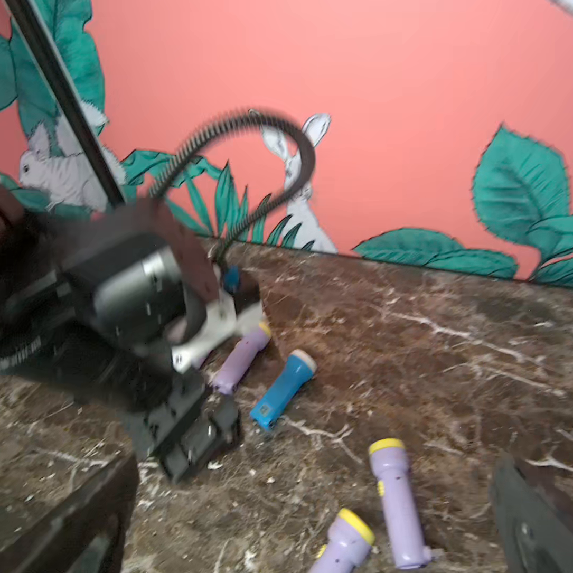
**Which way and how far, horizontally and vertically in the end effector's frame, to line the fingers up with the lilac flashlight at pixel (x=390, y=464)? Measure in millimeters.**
In the end effector's frame, pointing the fingers straight at the lilac flashlight at pixel (x=390, y=464) calls for a shift of 92 millimeters to the right and 305 millimeters down.

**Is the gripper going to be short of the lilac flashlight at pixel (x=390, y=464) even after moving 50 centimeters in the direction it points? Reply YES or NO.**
NO.

